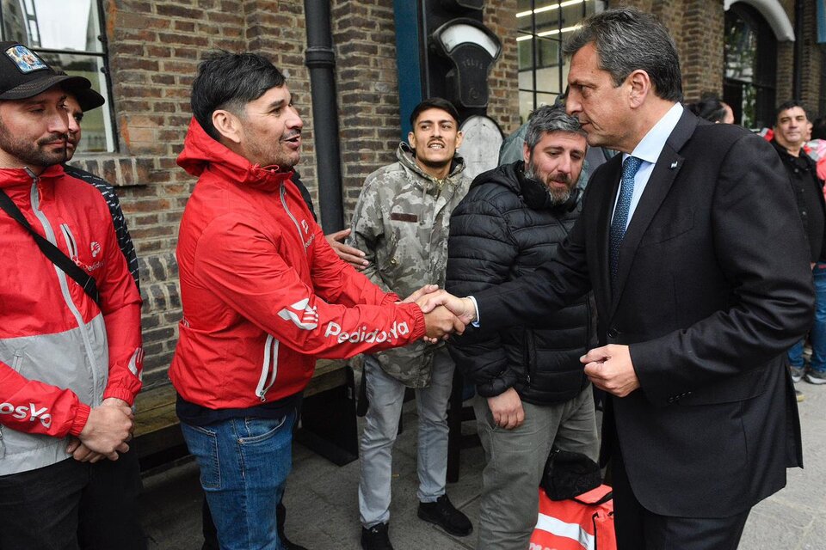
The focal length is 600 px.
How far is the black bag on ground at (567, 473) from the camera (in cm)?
253.1
